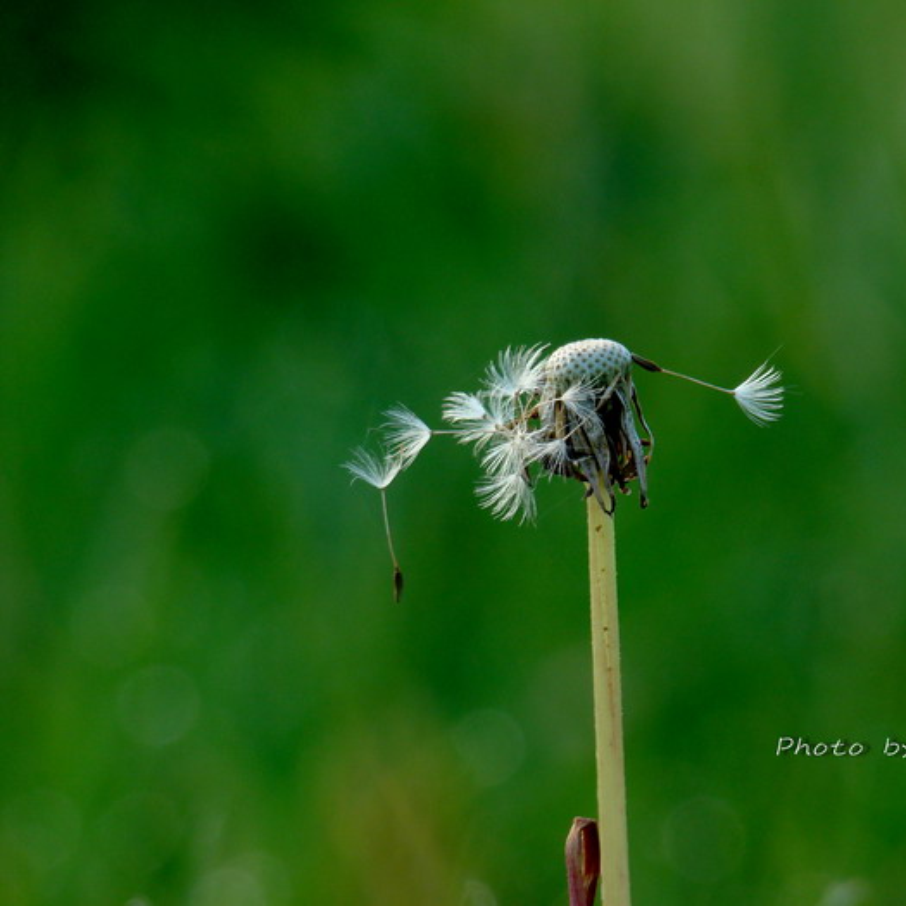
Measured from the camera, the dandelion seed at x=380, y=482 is 9.8in away.
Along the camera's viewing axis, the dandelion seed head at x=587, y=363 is 7.7in out.
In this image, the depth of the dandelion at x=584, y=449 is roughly 7.9in.
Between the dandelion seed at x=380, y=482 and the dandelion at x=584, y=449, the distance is 2.1in.
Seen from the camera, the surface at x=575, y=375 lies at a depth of 7.7in.
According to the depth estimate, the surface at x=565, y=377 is 7.7in from the camera.
